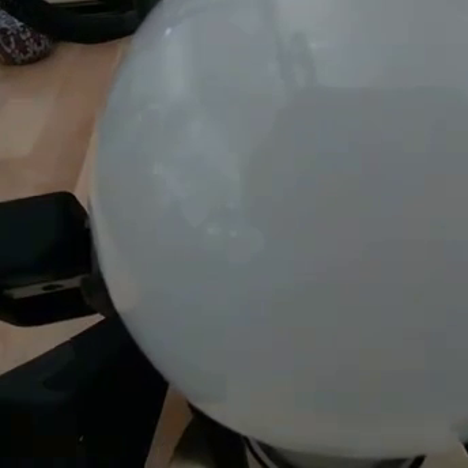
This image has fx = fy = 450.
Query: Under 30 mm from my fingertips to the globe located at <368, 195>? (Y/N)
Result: N
